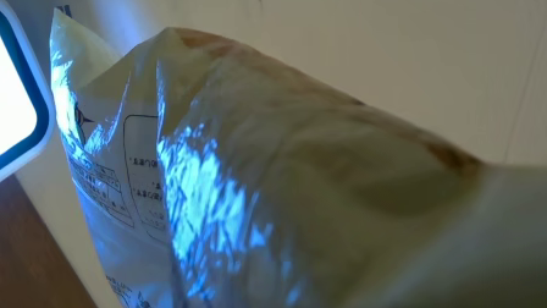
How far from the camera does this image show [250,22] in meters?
0.21

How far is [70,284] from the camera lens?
36.5cm

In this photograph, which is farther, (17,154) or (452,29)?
(452,29)

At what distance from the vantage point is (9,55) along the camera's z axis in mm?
177

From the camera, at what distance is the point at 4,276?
286 mm

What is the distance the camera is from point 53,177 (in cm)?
29.7

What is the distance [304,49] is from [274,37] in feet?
0.06

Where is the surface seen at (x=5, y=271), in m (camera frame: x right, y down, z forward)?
(-0.203, 0.090, 0.287)

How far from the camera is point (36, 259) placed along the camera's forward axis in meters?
0.32

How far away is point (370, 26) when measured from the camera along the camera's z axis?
209mm

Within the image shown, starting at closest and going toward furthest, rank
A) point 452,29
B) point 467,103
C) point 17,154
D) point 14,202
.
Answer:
point 17,154, point 452,29, point 467,103, point 14,202

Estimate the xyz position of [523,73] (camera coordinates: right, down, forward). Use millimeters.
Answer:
(132, -43, 220)

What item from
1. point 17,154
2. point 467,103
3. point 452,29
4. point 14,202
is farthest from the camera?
point 14,202

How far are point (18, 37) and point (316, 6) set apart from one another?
150mm

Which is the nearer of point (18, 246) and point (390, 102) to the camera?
point (390, 102)

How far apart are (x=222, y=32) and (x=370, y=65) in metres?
0.08

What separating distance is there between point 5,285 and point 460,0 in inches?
13.95

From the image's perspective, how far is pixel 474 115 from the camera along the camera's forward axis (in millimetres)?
238

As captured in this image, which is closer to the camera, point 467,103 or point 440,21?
point 440,21

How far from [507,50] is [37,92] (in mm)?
245

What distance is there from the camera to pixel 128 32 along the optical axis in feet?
0.71

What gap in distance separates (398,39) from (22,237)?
310 millimetres

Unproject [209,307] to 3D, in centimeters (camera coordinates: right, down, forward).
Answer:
(-1.1, 2.6, 6.8)
